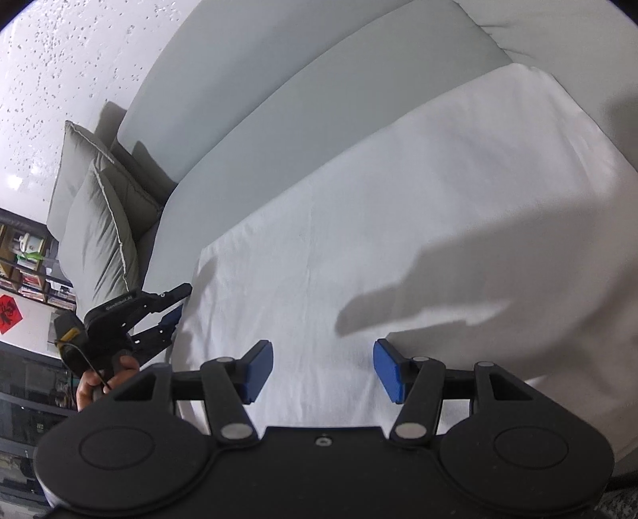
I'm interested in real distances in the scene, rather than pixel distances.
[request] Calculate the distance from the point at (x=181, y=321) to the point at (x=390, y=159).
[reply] 33.9 cm or so.
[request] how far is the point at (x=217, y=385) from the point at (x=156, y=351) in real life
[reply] Around 33.7 cm, point to point.
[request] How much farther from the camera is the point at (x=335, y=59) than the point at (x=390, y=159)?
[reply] The point at (x=335, y=59) is farther by 13.6 cm.
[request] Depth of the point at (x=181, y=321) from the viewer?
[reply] Estimated at 37.9 cm.
